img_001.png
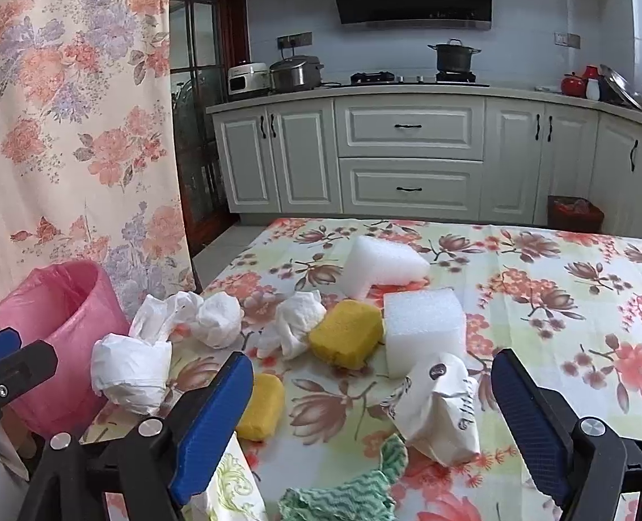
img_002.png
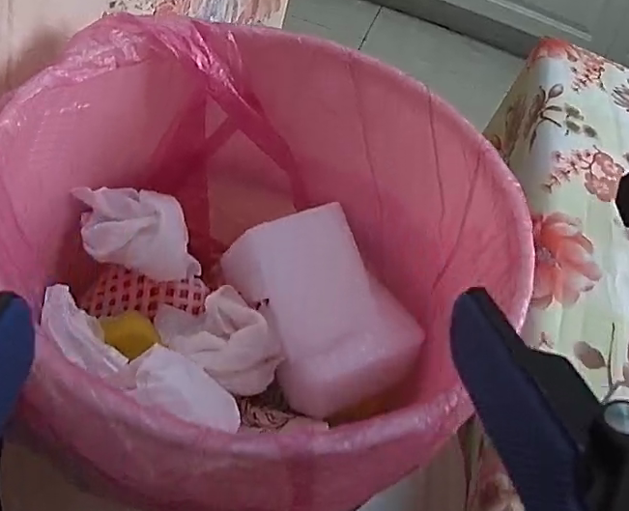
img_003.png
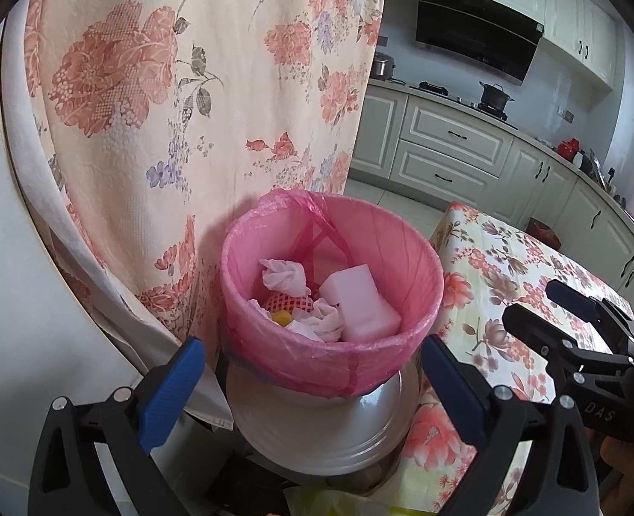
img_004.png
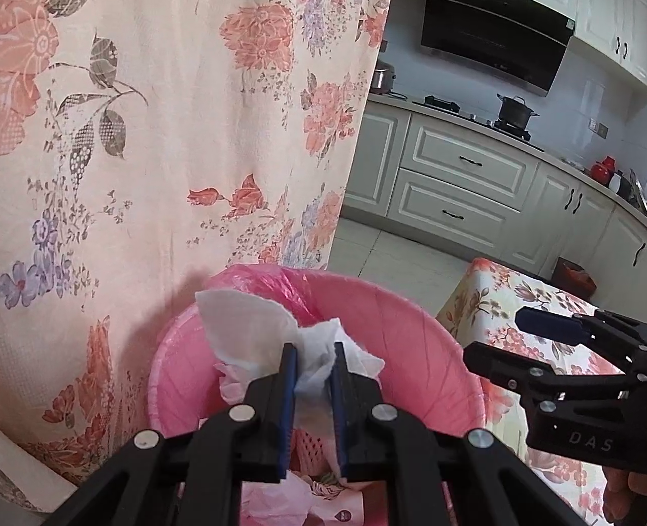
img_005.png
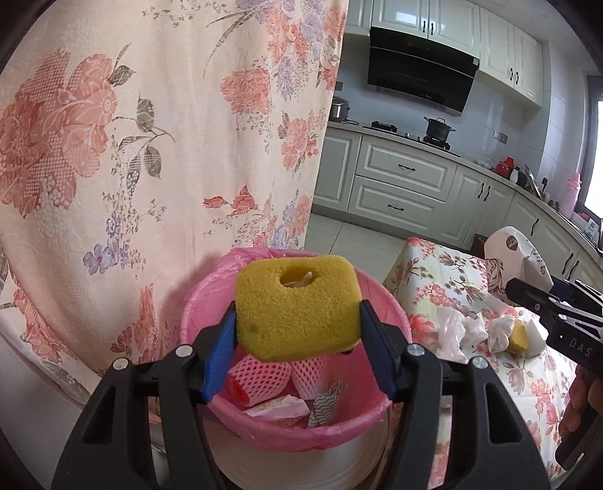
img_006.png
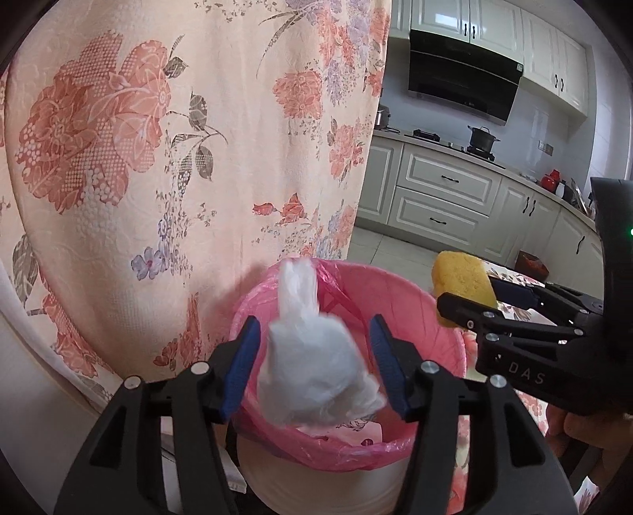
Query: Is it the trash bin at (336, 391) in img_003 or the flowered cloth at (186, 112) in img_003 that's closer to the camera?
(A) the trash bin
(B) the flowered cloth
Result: (B)
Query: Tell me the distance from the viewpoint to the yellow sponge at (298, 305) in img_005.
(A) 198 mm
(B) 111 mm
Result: (B)
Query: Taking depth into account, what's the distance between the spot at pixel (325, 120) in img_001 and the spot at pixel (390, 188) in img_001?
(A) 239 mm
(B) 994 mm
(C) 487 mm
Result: (C)
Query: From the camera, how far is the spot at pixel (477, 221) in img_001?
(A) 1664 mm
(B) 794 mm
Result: (A)
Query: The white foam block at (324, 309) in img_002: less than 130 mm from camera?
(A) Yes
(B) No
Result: (B)
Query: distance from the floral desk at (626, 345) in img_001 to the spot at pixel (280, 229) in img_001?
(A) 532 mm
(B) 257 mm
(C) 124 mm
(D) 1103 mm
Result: (A)
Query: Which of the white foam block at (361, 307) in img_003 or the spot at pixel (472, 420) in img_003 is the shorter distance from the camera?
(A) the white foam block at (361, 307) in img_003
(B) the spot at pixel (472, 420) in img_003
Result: (B)
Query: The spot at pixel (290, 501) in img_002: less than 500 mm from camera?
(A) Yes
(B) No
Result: (A)
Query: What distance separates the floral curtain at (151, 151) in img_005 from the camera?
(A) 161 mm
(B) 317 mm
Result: (A)
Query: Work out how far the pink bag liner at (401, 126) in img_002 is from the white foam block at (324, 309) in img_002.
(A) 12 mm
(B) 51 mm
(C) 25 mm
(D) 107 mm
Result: (D)
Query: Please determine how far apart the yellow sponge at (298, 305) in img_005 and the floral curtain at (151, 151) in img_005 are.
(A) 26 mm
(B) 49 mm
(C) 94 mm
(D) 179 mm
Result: (D)
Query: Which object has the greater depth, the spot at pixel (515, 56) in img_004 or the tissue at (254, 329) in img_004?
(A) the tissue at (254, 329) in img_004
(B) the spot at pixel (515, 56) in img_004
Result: (B)
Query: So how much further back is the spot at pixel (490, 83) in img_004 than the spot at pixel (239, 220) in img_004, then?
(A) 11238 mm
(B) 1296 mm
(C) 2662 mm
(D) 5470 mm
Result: (B)
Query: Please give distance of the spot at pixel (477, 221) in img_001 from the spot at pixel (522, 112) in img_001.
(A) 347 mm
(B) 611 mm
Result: (B)
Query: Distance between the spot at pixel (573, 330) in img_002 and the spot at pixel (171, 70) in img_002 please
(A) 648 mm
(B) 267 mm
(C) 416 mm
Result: (B)
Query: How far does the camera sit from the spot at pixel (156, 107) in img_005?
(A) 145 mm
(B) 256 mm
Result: (A)
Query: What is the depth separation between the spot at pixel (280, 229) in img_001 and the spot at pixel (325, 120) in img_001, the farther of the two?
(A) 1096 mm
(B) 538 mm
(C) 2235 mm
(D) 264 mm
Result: (A)
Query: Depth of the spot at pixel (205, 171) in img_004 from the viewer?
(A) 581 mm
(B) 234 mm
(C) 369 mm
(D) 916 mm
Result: (B)
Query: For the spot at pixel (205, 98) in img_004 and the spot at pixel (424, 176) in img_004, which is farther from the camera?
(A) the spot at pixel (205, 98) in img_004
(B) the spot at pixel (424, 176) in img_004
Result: (B)
